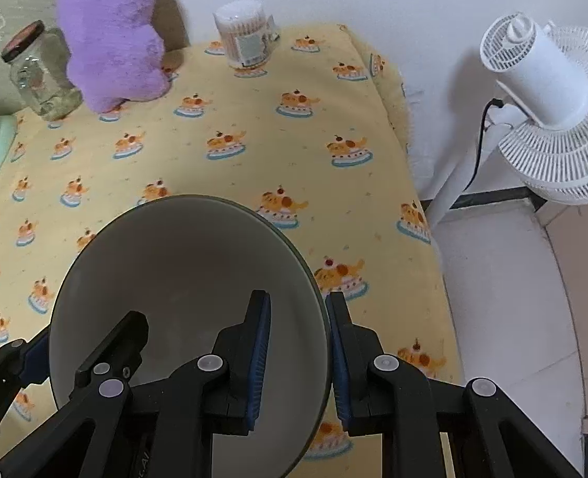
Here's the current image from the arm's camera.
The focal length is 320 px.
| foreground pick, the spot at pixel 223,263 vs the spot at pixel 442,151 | The spot at pixel 223,263 |
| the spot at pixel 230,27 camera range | 28.4 centimeters |
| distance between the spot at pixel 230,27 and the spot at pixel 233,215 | 26.6 centimeters |
